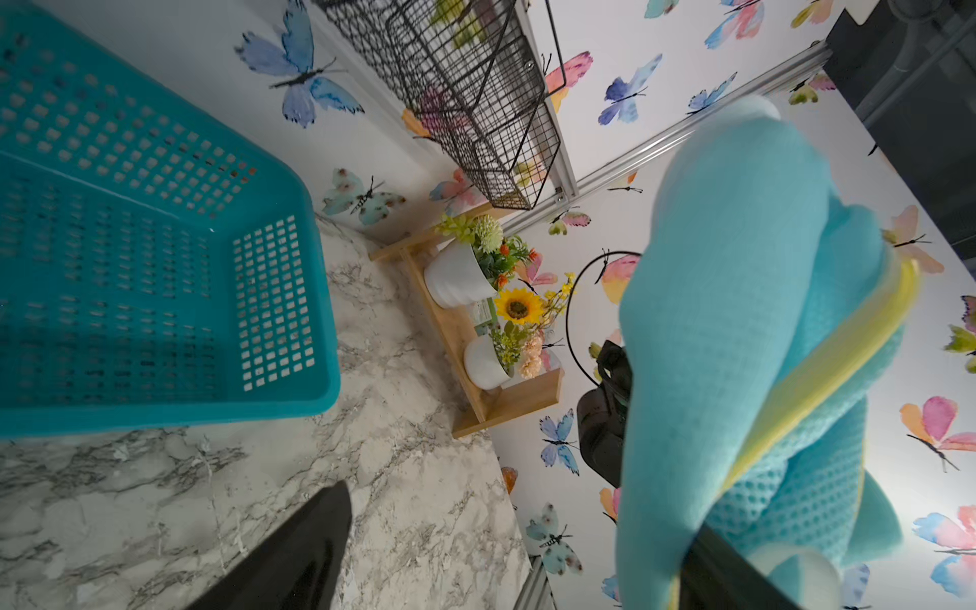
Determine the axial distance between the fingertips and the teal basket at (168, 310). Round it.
Around 0.22 m forward.
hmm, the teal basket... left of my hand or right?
I'd say left.
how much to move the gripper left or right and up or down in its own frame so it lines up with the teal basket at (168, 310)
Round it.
It's 0.30 m left and 0.05 m down.
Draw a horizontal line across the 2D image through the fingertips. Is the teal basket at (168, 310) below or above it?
The teal basket at (168, 310) appears above the fingertips in the 2D image.
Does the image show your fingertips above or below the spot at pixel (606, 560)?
In the image, the fingertips are above the spot at pixel (606, 560).
